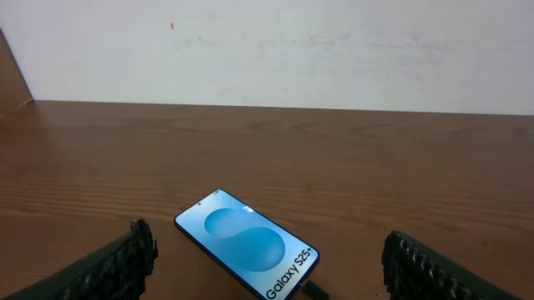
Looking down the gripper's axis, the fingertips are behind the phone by 129 mm.
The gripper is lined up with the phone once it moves 8 mm left and 143 mm down.
